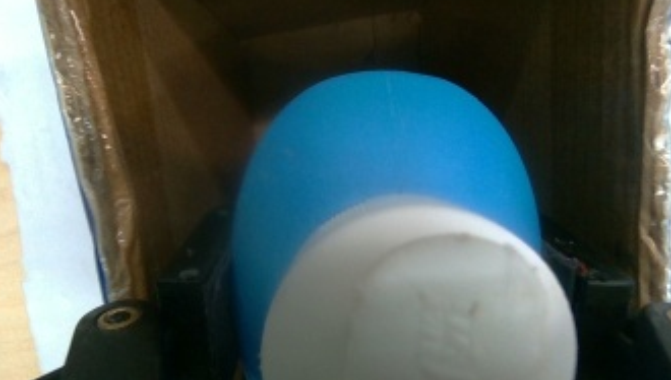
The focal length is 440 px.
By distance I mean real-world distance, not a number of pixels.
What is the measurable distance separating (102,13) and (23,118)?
18.9 centimetres

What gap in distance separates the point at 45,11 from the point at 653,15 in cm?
9.3

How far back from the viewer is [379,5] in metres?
0.196

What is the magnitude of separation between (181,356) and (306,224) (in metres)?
0.029

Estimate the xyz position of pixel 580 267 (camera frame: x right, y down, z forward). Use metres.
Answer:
(0.039, 0.012, 0.070)

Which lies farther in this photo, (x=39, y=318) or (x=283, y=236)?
(x=39, y=318)

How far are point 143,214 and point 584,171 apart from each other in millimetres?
86

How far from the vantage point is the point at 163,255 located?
7.6cm

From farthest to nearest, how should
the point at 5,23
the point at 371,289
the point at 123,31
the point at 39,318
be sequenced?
the point at 39,318, the point at 5,23, the point at 123,31, the point at 371,289

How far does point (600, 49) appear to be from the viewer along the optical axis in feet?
0.265

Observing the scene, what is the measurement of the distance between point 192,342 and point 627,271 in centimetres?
6.8

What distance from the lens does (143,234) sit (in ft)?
0.218

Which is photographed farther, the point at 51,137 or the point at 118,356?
the point at 51,137

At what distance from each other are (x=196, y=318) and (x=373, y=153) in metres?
0.038

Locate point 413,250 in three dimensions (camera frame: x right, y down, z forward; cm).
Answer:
(1.0, 0.8, 5.5)

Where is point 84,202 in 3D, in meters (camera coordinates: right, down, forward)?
(-0.041, 0.002, 0.070)

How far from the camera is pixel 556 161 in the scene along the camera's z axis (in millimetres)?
86

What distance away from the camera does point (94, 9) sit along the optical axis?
2.86 inches

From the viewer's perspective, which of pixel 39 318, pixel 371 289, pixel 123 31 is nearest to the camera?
pixel 371 289

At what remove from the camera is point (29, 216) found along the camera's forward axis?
22.9 cm

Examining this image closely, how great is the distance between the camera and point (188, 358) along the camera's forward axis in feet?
0.227

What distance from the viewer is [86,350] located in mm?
60

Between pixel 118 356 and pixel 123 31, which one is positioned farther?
pixel 123 31
